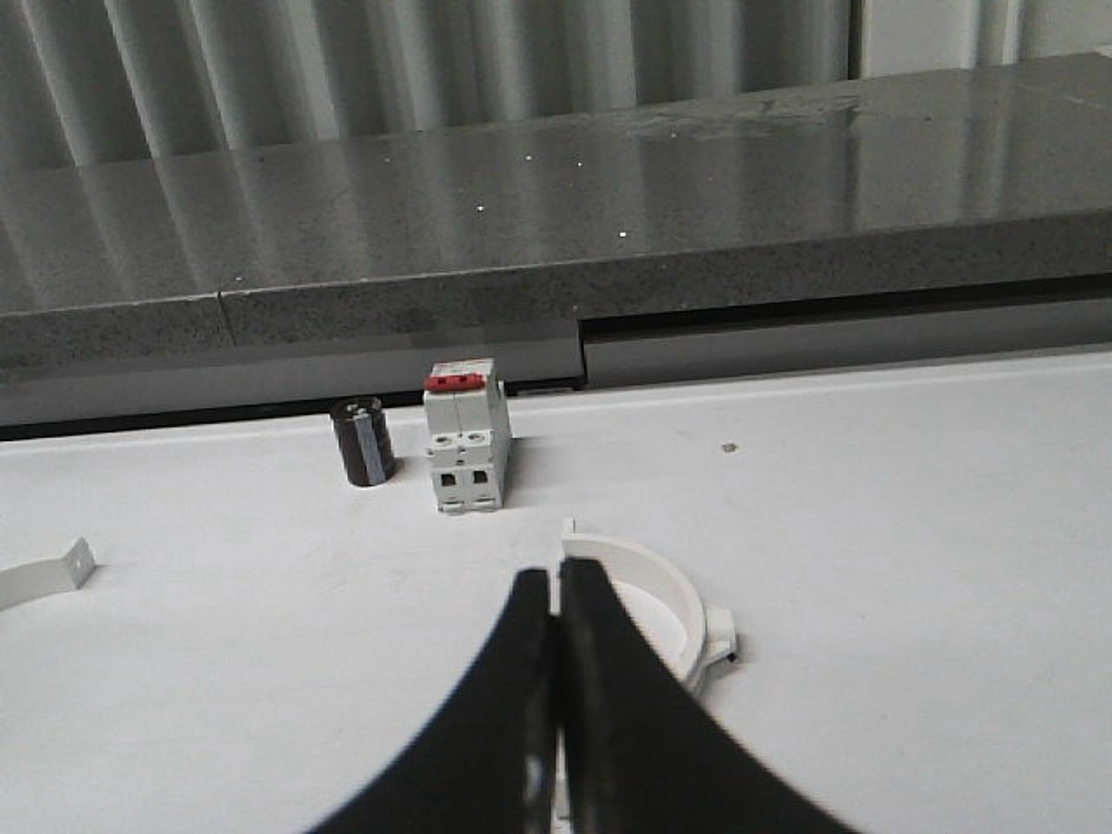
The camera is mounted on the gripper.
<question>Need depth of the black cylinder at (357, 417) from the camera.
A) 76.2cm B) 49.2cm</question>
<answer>B</answer>
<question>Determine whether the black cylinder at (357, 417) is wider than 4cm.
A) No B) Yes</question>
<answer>A</answer>
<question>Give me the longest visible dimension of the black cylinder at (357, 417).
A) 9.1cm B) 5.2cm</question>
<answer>B</answer>
